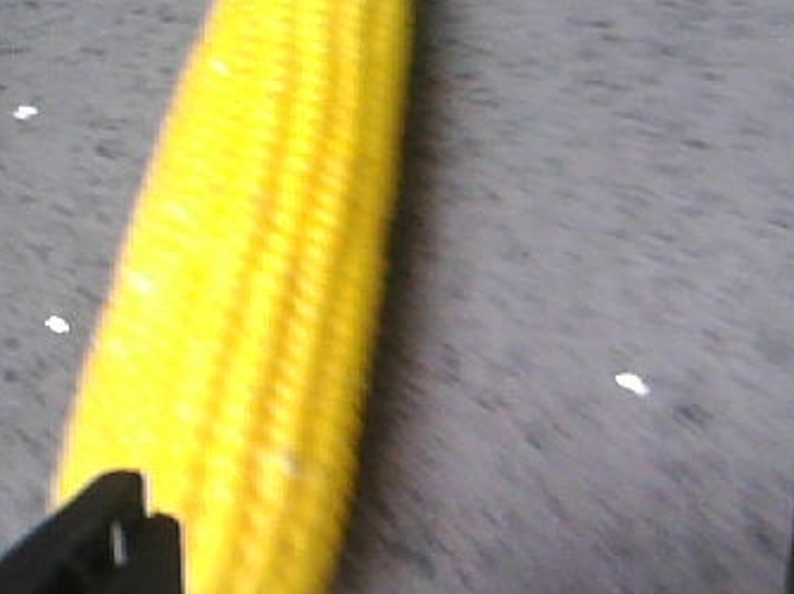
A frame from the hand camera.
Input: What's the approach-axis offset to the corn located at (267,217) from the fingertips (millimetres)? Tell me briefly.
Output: The approach-axis offset between the TCP and the corn located at (267,217) is 105mm.
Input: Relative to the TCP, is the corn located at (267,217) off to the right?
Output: No.
